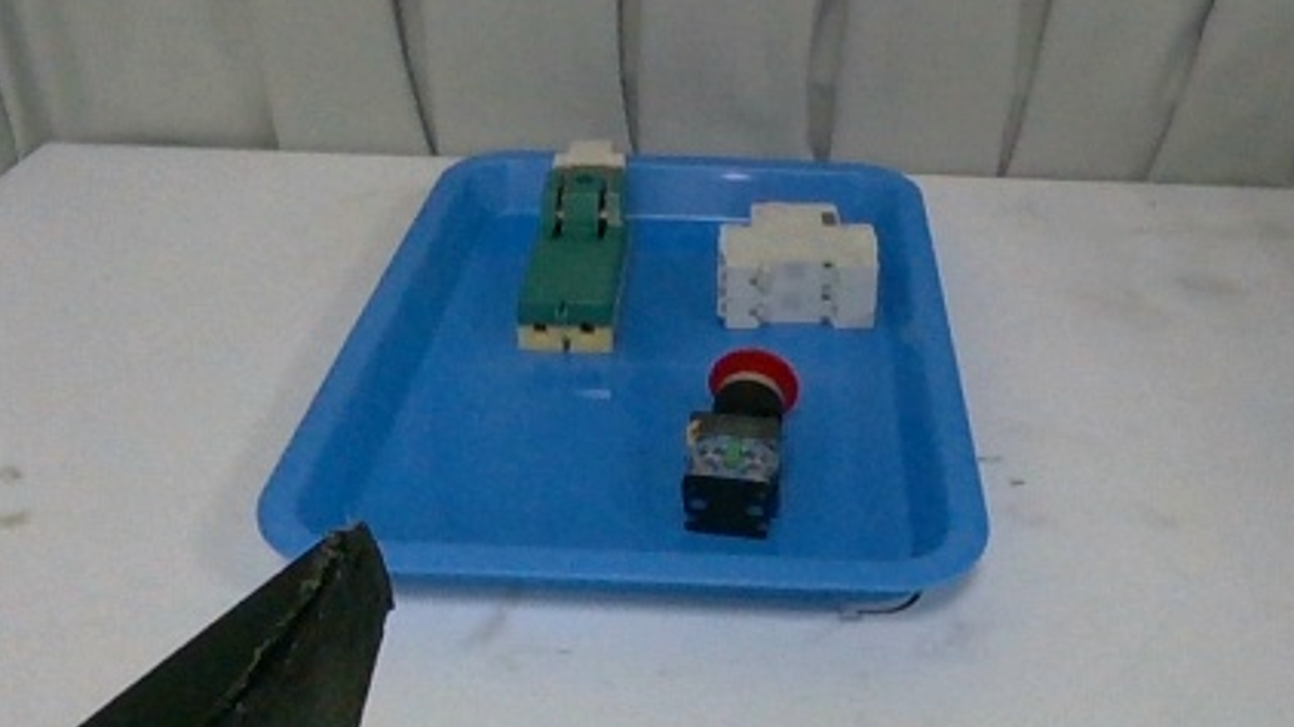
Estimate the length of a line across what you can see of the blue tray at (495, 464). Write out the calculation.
True size ≈ 25.8 cm
Opposite edges: (339, 359), (958, 390)
Size in the image = √((958 - 339)² + (390 - 359)²) = 620 px
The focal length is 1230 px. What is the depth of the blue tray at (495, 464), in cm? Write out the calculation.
Depth = focal length × true size / size in the image = 1230 × 25.8 / 620 = 51.2 cm
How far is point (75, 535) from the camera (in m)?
0.46
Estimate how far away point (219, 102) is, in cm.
72.1
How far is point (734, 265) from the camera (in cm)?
57.8
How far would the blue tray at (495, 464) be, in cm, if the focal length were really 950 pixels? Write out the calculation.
Depth = focal length × true size / size in the image = 950 × 25.8 / 620 = 39.5 cm
